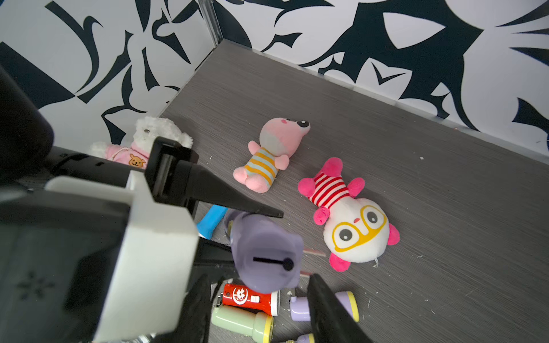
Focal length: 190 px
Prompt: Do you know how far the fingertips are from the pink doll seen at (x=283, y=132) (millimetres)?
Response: 364 millimeters

